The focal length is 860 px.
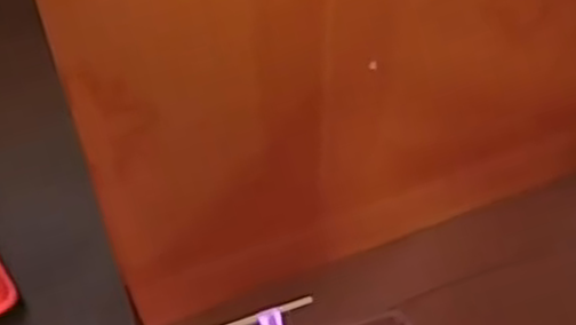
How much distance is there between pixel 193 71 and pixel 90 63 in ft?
0.305

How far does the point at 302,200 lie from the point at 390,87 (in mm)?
184

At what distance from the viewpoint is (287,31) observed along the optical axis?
2.511 ft

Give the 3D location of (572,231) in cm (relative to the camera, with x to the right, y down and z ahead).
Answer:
(44.5, 10.8, 132.8)

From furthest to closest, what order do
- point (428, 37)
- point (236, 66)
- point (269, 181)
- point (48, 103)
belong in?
point (269, 181), point (428, 37), point (236, 66), point (48, 103)

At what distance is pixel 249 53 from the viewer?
2.550 ft

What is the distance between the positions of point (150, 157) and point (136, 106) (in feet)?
0.264

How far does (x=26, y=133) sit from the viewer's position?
1.528 ft

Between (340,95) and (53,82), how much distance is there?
1.485ft

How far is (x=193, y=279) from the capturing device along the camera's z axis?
3.250 ft

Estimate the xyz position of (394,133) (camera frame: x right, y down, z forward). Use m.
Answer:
(0.126, -0.034, 1.006)

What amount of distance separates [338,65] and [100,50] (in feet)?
0.797

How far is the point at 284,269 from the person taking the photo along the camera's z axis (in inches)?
41.76

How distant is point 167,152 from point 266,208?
0.181m

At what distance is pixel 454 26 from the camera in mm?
876

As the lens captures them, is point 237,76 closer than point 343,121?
Yes

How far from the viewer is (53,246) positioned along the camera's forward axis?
433 mm

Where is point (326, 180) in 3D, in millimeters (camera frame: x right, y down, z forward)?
(45, 21, 1009)

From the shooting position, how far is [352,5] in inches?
30.50

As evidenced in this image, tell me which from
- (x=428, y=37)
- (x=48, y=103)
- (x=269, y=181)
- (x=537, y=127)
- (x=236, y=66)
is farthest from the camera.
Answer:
(x=537, y=127)

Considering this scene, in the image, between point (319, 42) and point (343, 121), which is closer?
point (319, 42)

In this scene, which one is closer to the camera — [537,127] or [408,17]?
[408,17]

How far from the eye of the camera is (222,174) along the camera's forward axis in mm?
917
